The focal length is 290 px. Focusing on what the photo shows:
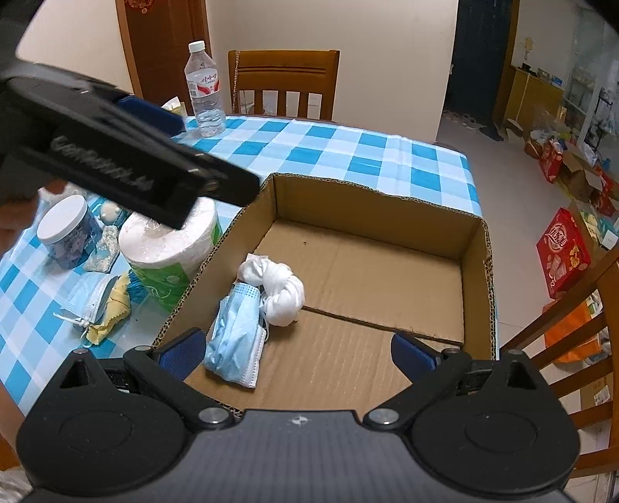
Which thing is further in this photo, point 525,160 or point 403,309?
point 525,160

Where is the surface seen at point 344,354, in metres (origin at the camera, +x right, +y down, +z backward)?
(0.039, 0.079, -0.248)

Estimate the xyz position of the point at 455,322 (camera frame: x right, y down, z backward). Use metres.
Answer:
(0.156, 0.057, -0.257)

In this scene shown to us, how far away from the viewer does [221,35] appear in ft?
5.298

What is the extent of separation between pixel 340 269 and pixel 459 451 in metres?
0.268

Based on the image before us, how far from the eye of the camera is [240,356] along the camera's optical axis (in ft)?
0.731

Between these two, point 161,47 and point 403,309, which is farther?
point 161,47

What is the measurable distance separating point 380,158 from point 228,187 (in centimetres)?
43.4

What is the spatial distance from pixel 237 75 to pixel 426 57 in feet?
4.442

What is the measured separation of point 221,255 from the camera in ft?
0.845

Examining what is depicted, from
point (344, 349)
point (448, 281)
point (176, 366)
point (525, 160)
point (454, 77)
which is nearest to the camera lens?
point (176, 366)

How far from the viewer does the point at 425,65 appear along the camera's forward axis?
1.413 metres

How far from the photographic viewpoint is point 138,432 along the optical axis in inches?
1.91

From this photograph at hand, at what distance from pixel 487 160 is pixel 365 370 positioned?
99.46 inches

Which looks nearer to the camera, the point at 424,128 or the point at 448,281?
the point at 448,281

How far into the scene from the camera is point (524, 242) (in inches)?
53.54

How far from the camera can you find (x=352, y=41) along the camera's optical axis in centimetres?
145.6

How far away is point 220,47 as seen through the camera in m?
1.697

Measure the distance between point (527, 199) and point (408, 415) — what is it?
2.370m

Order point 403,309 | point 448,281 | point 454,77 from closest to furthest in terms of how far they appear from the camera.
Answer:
point 403,309
point 448,281
point 454,77

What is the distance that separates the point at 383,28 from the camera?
1.320 meters

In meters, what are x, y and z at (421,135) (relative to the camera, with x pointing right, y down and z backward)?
(0.870, -0.942, -1.806)

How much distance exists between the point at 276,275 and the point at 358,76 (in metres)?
1.951
